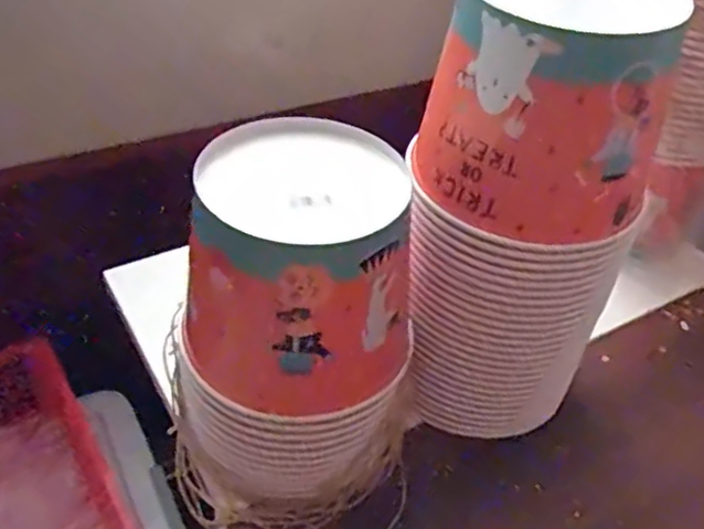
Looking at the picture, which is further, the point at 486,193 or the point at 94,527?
the point at 94,527

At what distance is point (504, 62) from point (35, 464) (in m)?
0.904

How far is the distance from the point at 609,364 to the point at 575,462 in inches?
4.72

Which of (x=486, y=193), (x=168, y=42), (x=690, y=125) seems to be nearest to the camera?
(x=486, y=193)

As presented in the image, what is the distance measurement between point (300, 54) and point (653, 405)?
0.700m

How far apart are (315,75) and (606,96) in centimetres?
76.9

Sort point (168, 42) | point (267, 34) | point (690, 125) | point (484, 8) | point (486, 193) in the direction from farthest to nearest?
point (267, 34) → point (168, 42) → point (690, 125) → point (486, 193) → point (484, 8)

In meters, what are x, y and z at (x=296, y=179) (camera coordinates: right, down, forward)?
(-0.035, -0.053, 0.438)

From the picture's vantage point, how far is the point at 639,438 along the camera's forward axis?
616 millimetres

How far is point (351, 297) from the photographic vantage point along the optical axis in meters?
0.422

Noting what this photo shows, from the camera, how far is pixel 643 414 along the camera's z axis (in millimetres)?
639

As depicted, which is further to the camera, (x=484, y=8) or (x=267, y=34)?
(x=267, y=34)

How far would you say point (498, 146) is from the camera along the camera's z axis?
43.3 centimetres

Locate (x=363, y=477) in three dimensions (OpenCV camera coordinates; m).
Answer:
(0.008, 0.158, 0.537)

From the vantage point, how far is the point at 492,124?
1.409 ft

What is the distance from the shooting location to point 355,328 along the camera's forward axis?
0.436 metres

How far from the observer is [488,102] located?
422 mm

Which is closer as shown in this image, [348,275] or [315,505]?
[348,275]

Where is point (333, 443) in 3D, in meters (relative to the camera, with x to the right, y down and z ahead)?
(-0.013, 0.125, 0.504)

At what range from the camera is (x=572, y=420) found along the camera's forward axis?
2.035ft

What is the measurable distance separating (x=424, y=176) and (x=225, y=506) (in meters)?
0.279

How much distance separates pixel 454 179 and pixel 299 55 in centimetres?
67.0

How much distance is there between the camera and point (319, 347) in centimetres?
43.8
